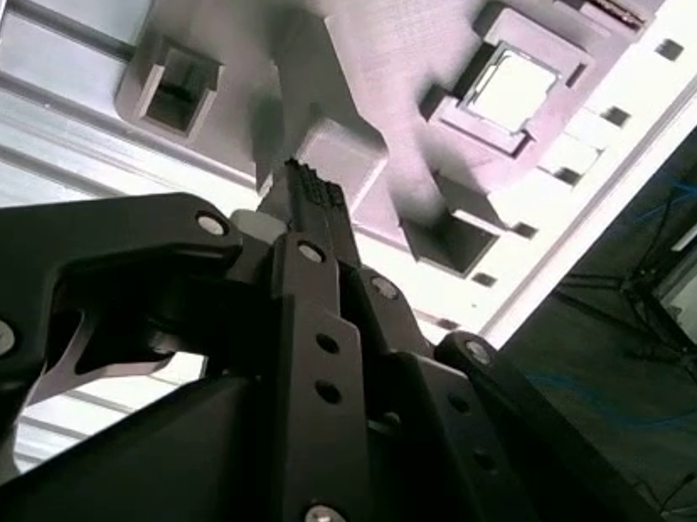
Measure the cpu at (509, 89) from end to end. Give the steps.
Actual span ≈ 3.4 cm
Edges: (491, 122), (526, 59)
Span in pixels = √((526 - 491)² + (122 - 59)²) = 72 px
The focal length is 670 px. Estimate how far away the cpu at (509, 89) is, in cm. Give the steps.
Distance from the camera = focal length · actual span / span in pixels = 670 · 3.4 / 72 = 31.6 cm
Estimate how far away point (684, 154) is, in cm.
131.7
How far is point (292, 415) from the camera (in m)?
0.080
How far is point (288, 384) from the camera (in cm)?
8.5
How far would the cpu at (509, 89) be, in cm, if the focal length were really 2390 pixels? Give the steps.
Distance from the camera = focal length · actual span / span in pixels = 2390 · 3.4 / 72 = 112.9 cm
